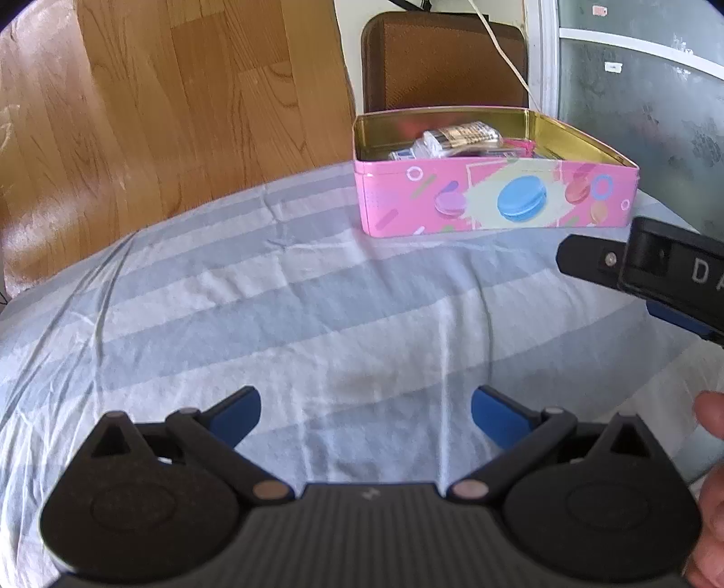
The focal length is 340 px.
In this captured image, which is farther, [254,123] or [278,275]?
[254,123]

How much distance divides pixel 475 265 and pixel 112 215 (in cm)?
55.5

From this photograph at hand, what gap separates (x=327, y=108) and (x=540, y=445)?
568 millimetres

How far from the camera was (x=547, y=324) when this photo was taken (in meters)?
0.202

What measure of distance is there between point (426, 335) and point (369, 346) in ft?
0.118

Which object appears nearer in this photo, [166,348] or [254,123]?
[166,348]

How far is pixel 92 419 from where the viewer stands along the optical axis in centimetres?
16.9

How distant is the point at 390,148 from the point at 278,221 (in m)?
0.262

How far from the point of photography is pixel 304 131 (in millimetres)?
500

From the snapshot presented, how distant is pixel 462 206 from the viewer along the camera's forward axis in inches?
10.72

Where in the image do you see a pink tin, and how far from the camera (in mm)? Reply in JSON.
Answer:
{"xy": [497, 199], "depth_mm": 266}

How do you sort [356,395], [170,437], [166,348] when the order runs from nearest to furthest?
[170,437] → [356,395] → [166,348]

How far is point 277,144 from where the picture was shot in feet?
1.634

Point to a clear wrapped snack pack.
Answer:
(461,135)

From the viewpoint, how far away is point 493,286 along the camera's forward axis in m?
0.233

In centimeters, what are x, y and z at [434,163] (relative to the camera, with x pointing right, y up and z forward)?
(5.1, 11.6, 24.7)

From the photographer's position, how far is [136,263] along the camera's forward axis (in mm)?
330

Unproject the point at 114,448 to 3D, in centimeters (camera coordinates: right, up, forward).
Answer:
(-7.2, -3.9, 6.8)

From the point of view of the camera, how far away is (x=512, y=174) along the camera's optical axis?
249mm
